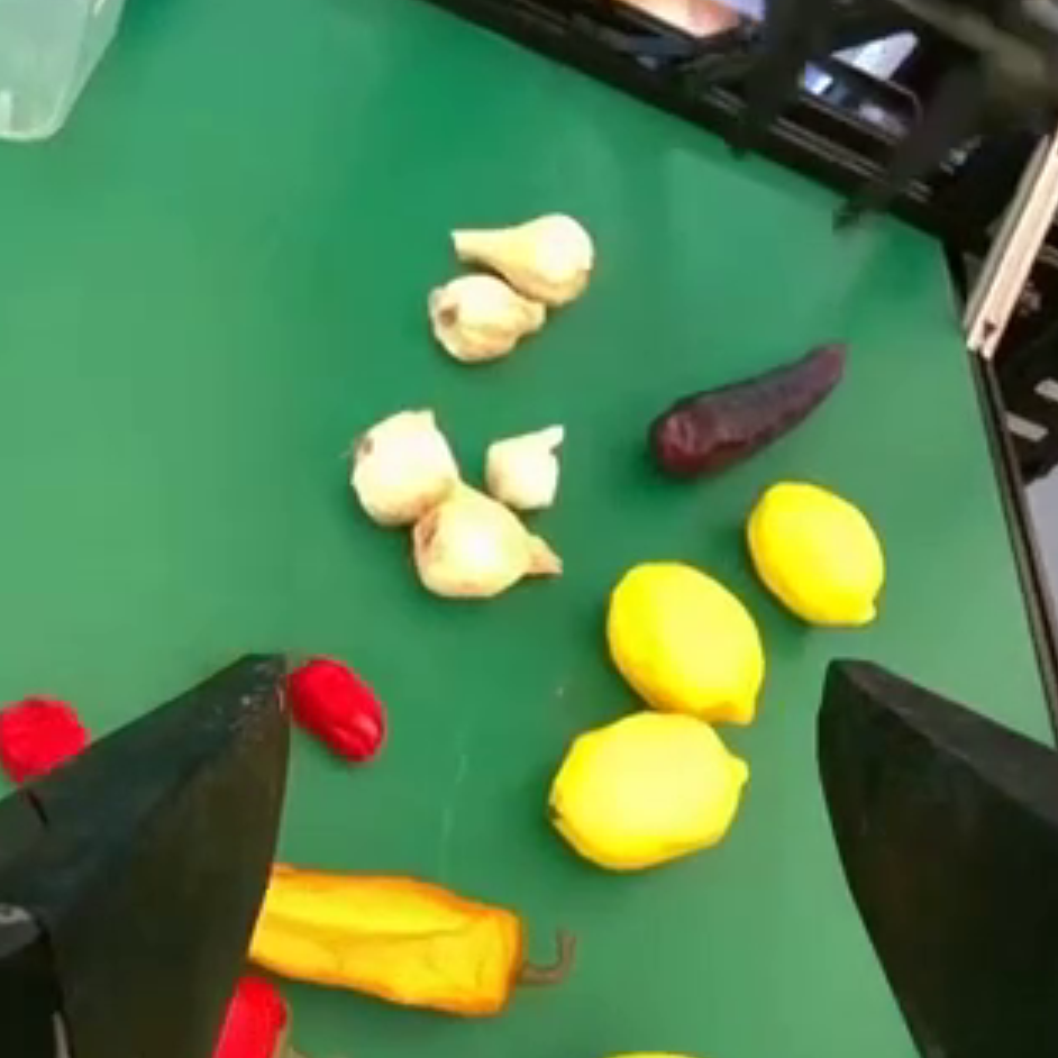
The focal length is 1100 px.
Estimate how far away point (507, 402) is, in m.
0.495
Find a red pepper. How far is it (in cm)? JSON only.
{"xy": [331, 699], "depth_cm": 36.5}
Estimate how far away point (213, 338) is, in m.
0.450
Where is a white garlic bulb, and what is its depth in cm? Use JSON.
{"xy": [473, 547], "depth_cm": 40.4}
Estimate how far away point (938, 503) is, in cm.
58.1
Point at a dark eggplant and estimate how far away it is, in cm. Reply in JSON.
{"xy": [719, 426], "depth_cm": 48.3}
